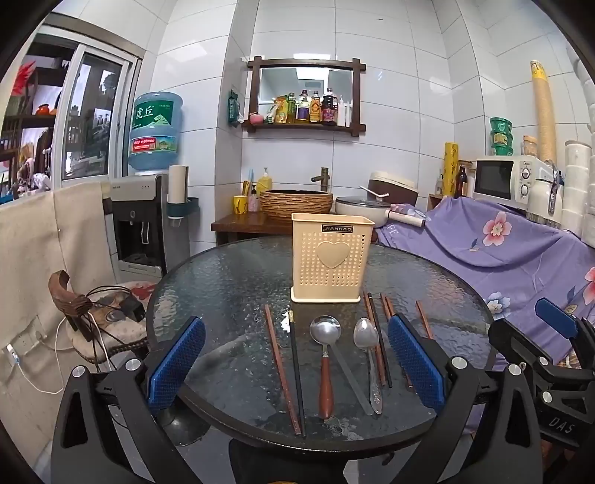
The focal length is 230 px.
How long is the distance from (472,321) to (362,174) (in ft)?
3.99

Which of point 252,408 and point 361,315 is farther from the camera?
point 361,315

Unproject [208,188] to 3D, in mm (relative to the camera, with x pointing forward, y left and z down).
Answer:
(1072, 453, -315)

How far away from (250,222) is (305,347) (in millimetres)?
881

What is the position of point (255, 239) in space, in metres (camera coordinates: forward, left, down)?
(0.824, 0.152, -0.041)

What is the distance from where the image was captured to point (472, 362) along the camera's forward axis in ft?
0.79

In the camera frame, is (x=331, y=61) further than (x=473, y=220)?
Yes

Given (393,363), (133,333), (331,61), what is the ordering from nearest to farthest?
(393,363)
(133,333)
(331,61)

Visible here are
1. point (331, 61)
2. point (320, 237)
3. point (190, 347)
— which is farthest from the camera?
point (331, 61)

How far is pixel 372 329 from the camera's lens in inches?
12.30

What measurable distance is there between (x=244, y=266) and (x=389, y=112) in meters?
1.38

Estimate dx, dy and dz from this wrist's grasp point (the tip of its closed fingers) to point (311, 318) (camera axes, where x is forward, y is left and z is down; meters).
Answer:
(0.247, -0.024, 0.081)

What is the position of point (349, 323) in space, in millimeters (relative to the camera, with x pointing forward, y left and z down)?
(364, -87, 122)

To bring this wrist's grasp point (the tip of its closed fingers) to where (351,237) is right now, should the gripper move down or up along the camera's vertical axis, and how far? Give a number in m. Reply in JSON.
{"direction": "up", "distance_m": 0.057}

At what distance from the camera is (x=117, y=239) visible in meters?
0.88

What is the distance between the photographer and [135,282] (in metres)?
0.64

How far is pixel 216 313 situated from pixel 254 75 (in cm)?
152.5

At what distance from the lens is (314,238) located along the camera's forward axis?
382mm

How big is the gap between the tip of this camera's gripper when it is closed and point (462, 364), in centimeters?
9.4

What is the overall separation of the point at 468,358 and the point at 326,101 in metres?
1.39

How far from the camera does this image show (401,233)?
98.4 centimetres

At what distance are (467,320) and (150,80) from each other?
5.831 feet

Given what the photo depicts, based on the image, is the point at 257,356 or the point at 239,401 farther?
the point at 257,356

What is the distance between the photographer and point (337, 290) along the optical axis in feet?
1.37

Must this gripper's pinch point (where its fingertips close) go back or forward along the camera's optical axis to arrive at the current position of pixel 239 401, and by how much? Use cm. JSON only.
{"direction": "forward", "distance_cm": 7.6}

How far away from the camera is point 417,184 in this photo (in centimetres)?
135.8

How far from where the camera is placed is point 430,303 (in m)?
0.42
